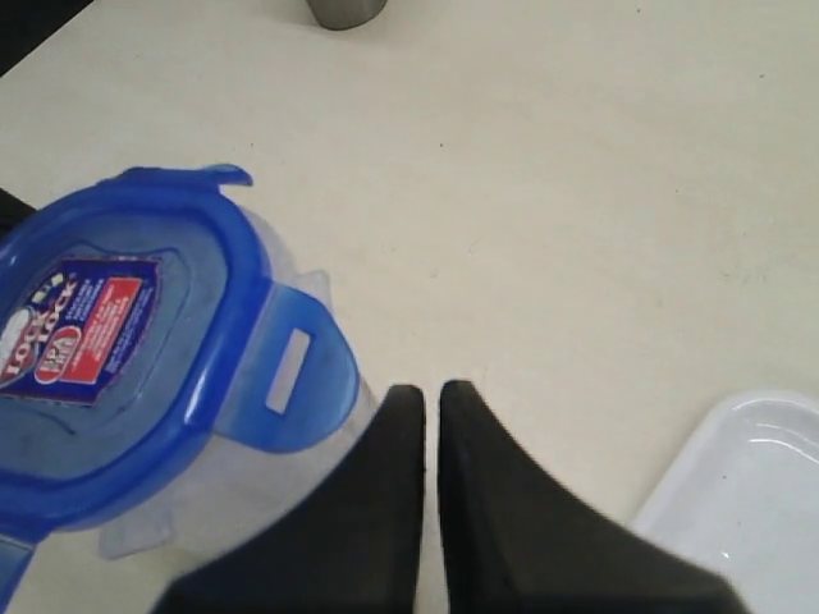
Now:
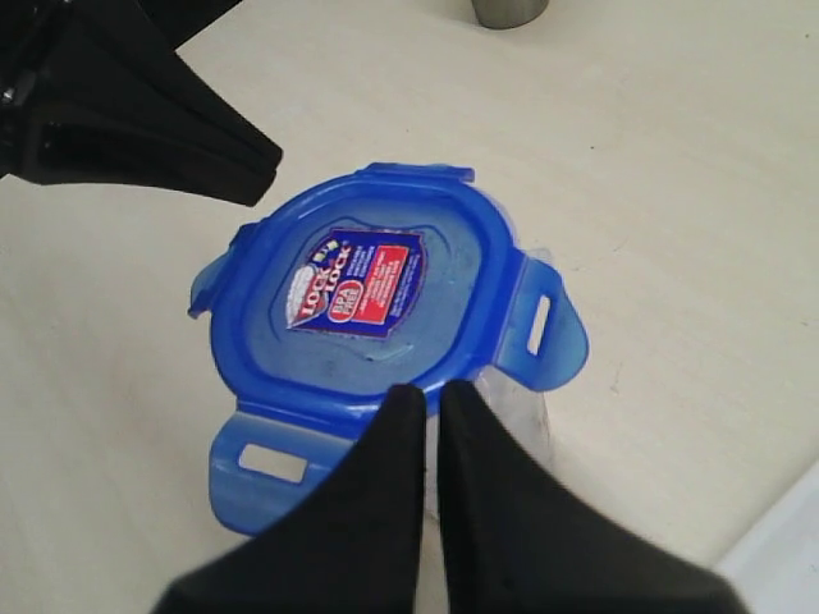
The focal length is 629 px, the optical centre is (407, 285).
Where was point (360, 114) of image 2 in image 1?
[196, 130]
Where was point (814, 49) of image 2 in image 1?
[645, 26]
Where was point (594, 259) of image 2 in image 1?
[449, 262]
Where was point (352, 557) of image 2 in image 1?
on the gripper
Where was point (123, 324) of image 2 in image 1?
out of view
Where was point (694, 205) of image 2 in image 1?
[543, 195]
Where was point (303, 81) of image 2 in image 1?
[133, 99]
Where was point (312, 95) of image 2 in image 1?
[143, 114]
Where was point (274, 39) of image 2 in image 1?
[99, 56]
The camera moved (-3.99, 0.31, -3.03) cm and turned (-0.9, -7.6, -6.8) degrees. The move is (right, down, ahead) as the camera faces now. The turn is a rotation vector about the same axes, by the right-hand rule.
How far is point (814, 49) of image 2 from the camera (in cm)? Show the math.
Same point in image 1: (645, 26)
Lens distortion: small
With the camera's turn undone = (645, 26) rotated by (0.9, 7.6, 6.8) degrees = (781, 34)
Shift in x = 781 - 814 = -33 px
Pixels from centre = 781 - 407 = 374 px
Depth = (focal length * move right - pixels from centre * move ahead) / shift = (629 * (-3.99) - 374 * (-3.03)) / (-33) = (-2509.71 - (-1133.22)) / (-33) = -1376.49 / (-33) = 41.7 cm
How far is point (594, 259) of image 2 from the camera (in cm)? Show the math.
Same point in image 1: (449, 262)
Lens distortion: small
With the camera's turn undone = (449, 262) rotated by (0.9, 7.6, 6.8) degrees = (537, 262)
Shift in x = 537 - 594 = -57 px
Pixels from centre = 537 - 407 = 130 px
Depth = (focal length * move right - pixels from centre * move ahead) / shift = (629 * (-3.99) - 130 * (-3.03)) / (-57) = (-2509.71 - (-393.9)) / (-57) = -2115.81 / (-57) = 37.1 cm
